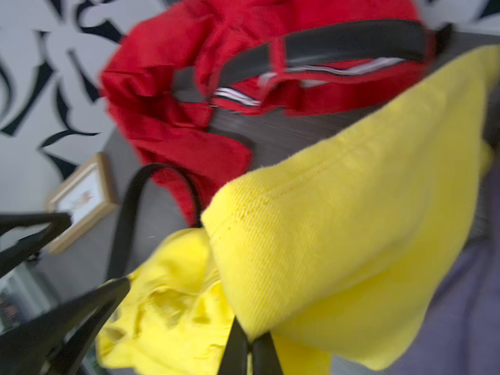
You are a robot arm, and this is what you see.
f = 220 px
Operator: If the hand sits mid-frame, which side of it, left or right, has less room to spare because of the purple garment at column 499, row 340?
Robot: Right.
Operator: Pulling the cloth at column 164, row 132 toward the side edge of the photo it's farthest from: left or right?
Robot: Right.
